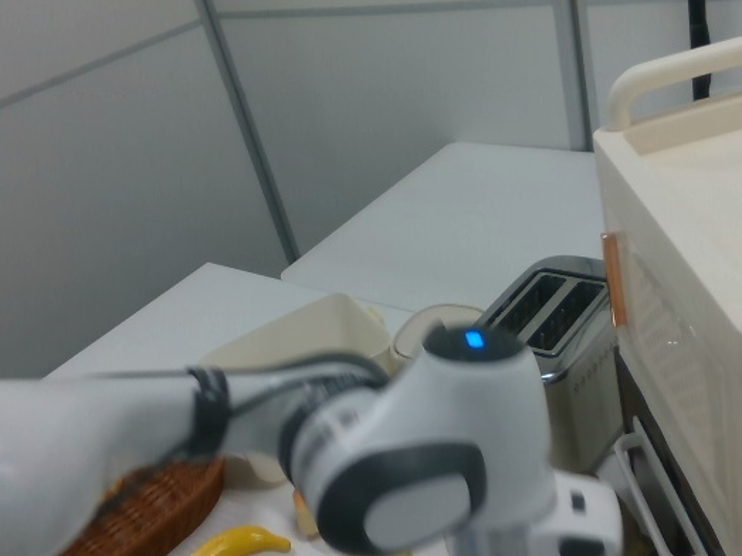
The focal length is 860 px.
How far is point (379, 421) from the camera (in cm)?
54.1
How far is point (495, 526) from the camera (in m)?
0.591
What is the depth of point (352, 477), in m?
0.524
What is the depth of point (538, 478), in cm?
59.1
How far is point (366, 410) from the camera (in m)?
0.554
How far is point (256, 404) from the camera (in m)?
0.607
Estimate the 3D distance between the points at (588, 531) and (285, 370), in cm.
24.2
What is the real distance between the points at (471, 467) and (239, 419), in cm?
17.1
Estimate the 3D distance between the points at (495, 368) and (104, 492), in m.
0.246
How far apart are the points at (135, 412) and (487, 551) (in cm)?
25.5
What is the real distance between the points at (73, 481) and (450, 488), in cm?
21.9
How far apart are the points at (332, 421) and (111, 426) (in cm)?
13.6
